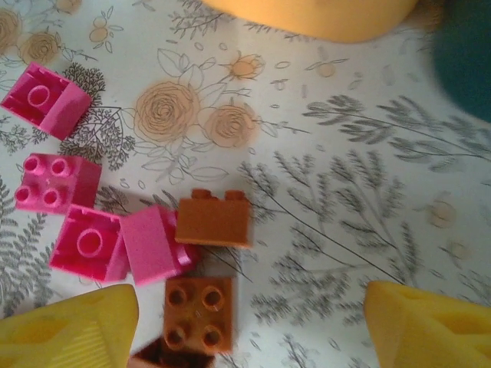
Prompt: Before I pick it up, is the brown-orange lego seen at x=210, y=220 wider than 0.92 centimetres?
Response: yep

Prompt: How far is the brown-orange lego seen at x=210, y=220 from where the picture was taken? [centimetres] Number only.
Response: 13.0

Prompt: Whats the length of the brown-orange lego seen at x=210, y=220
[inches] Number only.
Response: 1.2

